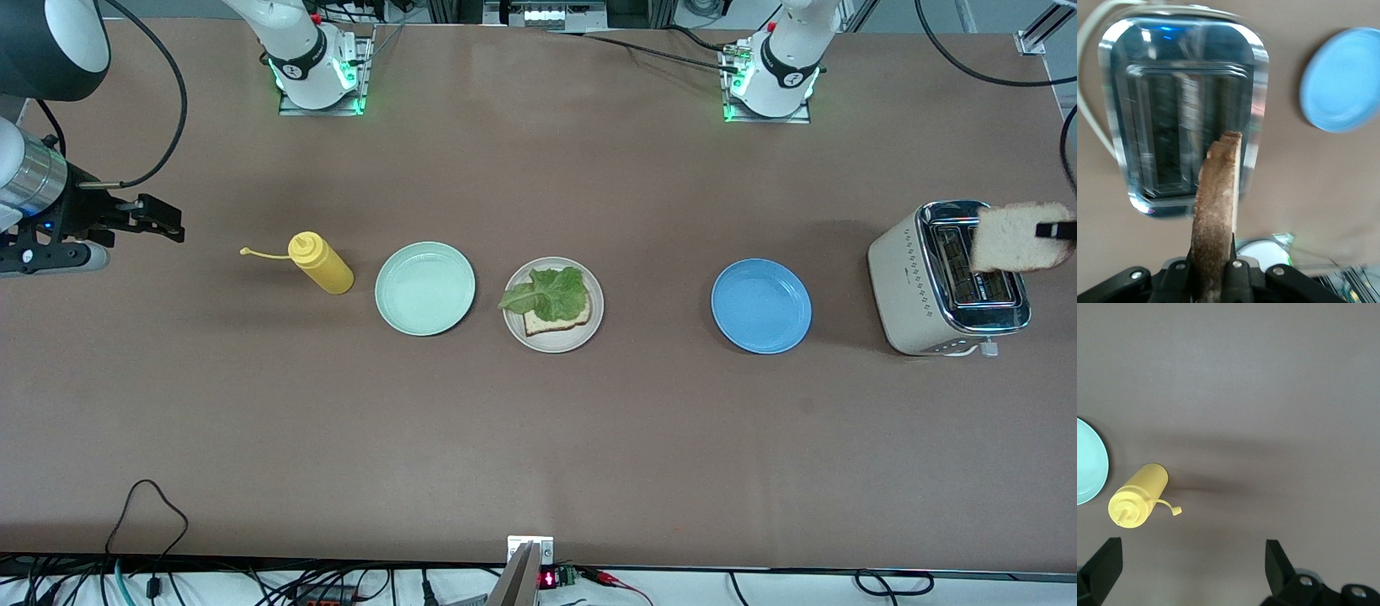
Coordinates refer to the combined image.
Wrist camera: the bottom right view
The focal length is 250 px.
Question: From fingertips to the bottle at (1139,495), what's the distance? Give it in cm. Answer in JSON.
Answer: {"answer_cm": 22.5}

